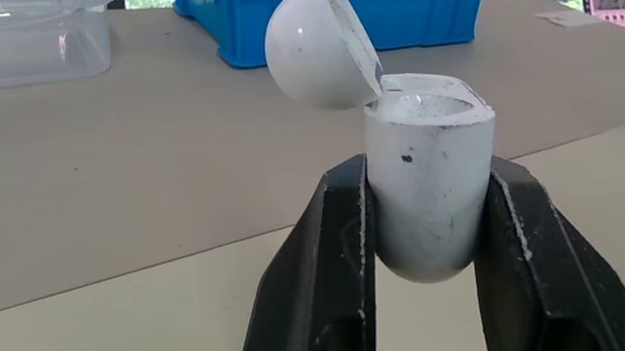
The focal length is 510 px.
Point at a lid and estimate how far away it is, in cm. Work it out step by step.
Location: (323, 62)
Endpoints: (271, 75), (362, 29)
Span in the image = √((362 − 271)² + (75 − 29)²) = 102 px
True span ≈ 1.5 cm
Distance = focal length × true span / span in the image = 510 × 1.5 / 102 = 7.5 cm
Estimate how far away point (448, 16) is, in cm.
56.3
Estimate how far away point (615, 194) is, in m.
0.335
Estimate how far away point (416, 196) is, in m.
0.074
